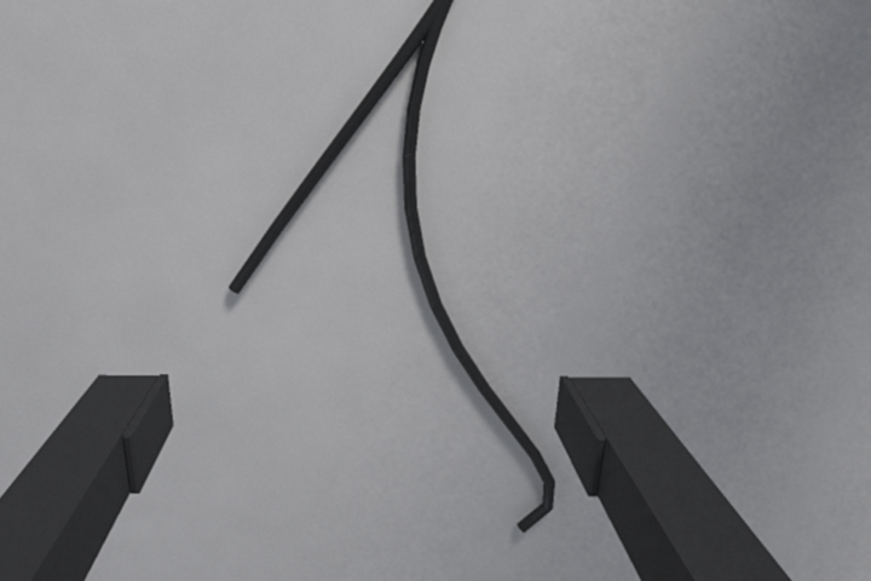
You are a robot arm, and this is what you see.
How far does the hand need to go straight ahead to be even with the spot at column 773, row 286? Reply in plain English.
Still 7.2 cm.

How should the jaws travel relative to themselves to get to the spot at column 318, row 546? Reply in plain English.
Should be 1.4 cm to the left, 9.0 cm down and 6.7 cm forward.

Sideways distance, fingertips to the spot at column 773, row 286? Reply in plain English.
I'd say 11.3 cm to the right.

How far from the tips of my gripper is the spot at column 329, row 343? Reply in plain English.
About 7.2 cm.

